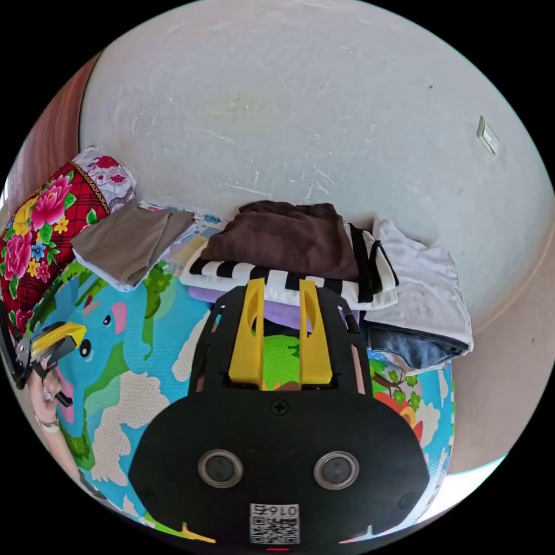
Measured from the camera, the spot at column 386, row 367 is 30.8 centimetres away.
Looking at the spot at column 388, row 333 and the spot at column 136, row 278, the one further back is the spot at column 136, row 278.
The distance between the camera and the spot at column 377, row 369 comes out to 30.3 centimetres.
